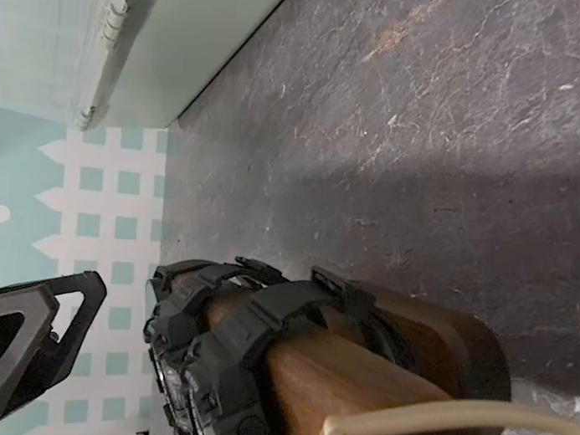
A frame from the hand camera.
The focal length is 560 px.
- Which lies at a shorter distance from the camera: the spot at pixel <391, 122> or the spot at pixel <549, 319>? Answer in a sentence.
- From the camera's viewpoint, the closer of the spot at pixel <391, 122> and the spot at pixel <549, 319> is the spot at pixel <549, 319>.
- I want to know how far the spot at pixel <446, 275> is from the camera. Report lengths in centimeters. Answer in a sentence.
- In camera coordinates, the spot at pixel <446, 275> has a depth of 22.6 cm.
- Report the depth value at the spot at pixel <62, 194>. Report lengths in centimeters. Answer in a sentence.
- The spot at pixel <62, 194> lies at roughly 77.8 cm from the camera.
